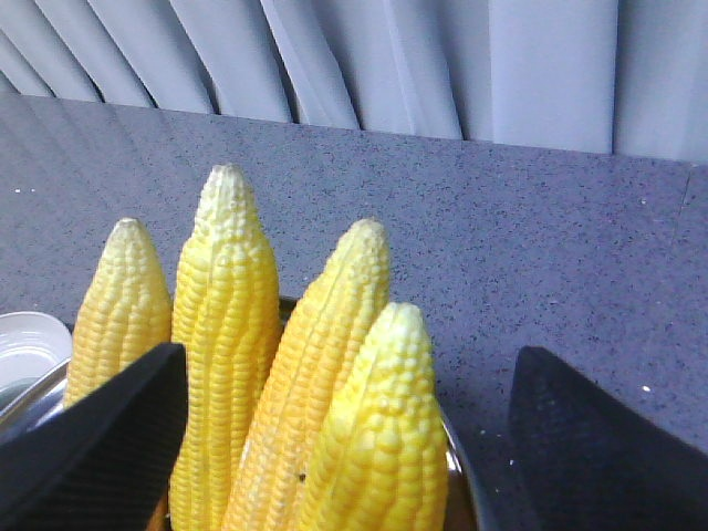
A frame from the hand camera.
Q: How far off are the gripper fingertips from the corn seen at (x=227, y=326)? Roughly is fine.
A: about 109 millimeters
